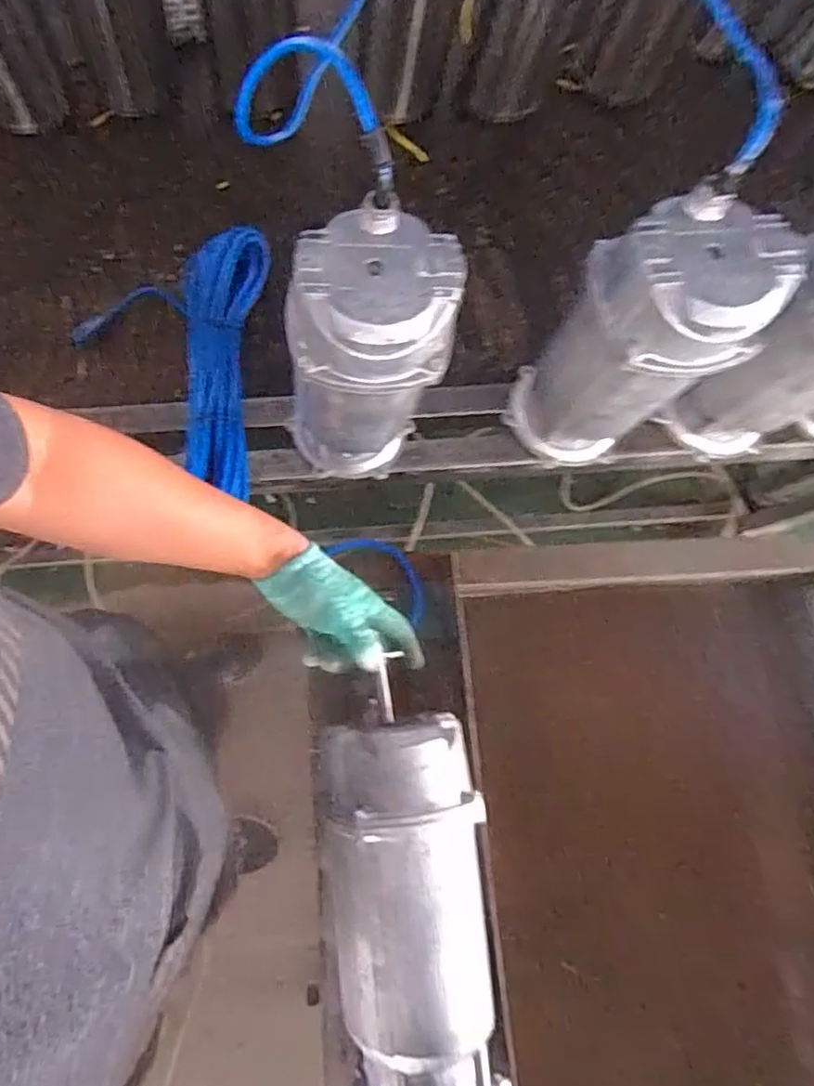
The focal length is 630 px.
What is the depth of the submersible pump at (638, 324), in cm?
60.3
